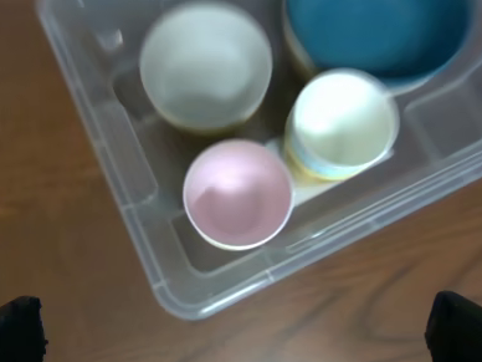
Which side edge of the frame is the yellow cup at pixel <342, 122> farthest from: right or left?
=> Left
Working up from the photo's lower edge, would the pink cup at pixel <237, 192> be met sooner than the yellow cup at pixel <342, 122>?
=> Yes
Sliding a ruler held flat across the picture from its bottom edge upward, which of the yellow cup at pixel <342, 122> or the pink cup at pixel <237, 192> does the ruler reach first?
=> The pink cup
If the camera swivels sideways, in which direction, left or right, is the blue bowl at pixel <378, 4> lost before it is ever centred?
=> Left
